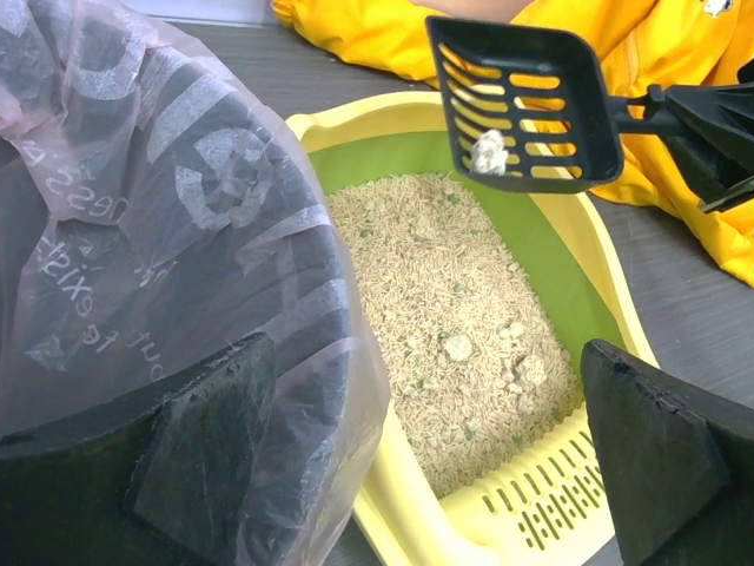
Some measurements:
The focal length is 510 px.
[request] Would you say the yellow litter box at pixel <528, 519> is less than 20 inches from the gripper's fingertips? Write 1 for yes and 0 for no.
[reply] 1
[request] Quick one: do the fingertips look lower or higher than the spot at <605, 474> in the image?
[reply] higher
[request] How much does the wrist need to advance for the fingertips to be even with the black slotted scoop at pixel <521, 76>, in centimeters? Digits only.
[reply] 21.4
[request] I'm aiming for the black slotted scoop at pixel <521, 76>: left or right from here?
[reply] right
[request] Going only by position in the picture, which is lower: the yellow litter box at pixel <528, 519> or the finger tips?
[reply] the yellow litter box at pixel <528, 519>
